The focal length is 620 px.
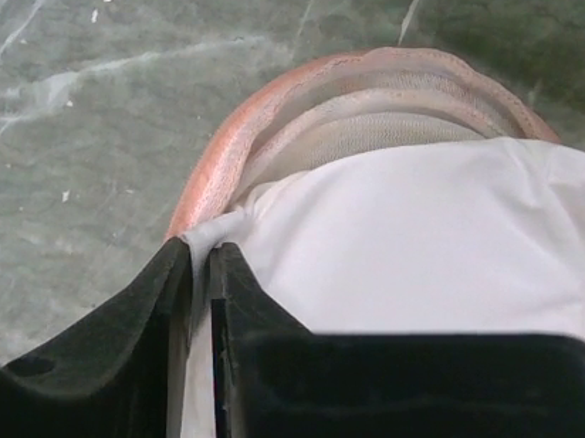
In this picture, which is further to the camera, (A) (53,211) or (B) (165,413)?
(A) (53,211)

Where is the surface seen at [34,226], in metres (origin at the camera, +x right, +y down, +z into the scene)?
(-0.101, 0.003, 0.232)

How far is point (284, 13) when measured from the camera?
9.05 inches

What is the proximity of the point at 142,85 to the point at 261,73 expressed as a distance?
0.05 metres

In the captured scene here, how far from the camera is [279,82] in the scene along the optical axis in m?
0.17

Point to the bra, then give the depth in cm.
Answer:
(465, 240), 17.7 cm

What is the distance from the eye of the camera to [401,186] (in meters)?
0.17

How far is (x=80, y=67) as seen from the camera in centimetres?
22.8

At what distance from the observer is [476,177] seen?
0.572ft

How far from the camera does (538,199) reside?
17.5cm

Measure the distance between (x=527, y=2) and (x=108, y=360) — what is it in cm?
21.6

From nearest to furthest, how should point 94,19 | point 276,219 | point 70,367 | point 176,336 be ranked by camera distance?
point 70,367 < point 176,336 < point 276,219 < point 94,19

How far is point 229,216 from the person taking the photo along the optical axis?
164 mm

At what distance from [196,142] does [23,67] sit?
7.4 centimetres

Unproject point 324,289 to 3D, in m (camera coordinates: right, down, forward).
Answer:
(0.008, 0.019, 0.174)

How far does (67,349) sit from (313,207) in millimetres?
101

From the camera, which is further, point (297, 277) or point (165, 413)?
point (297, 277)

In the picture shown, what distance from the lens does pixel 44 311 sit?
234mm
